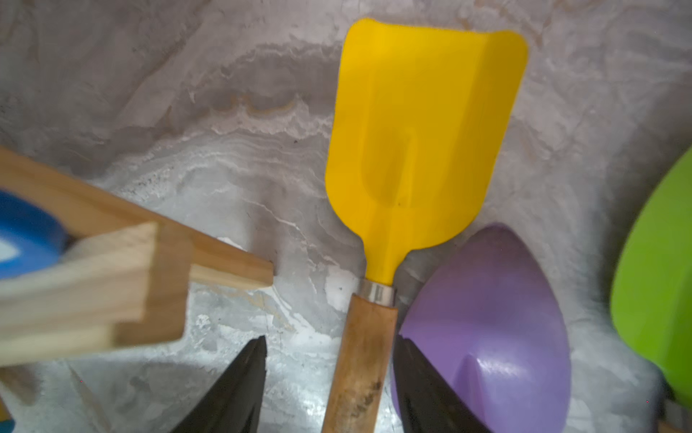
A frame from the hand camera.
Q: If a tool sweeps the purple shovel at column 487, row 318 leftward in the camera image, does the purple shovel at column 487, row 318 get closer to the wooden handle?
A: Yes.
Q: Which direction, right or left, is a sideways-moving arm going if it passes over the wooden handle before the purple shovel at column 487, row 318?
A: Right.
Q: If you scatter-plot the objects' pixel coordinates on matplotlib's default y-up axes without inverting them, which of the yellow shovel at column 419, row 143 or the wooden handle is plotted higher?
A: The wooden handle.
